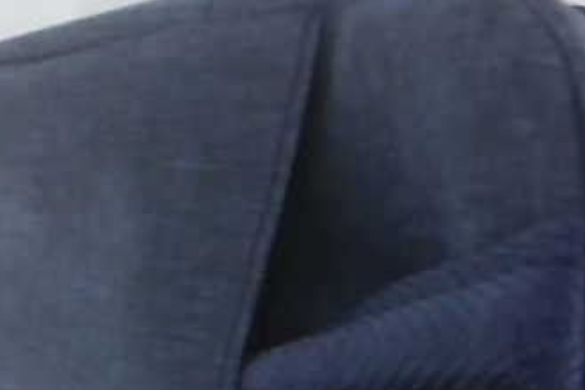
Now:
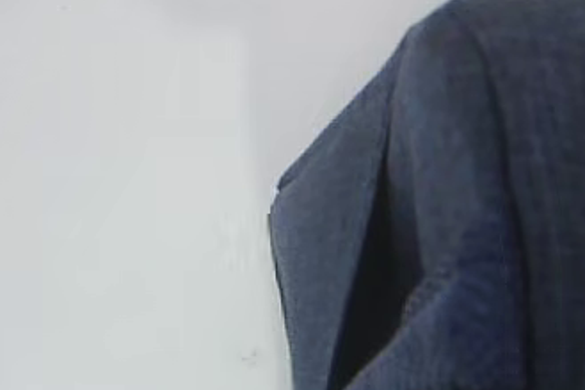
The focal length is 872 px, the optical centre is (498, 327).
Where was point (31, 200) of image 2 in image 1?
out of view
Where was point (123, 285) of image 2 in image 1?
out of view
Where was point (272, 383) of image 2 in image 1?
out of view
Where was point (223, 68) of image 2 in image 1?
out of view
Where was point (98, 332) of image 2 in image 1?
out of view
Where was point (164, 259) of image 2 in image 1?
out of view
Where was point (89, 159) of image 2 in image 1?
out of view
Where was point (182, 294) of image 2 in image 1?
out of view
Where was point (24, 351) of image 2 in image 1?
out of view
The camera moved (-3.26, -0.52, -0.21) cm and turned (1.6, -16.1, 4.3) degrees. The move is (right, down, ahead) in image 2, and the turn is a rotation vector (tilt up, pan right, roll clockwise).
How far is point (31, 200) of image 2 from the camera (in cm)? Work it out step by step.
Match in image 1: out of view, so can't triangulate
Estimated depth ≈ 28.6 cm
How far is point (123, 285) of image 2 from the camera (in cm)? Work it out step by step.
Match in image 1: out of view, so can't triangulate
Estimated depth ≈ 28.8 cm
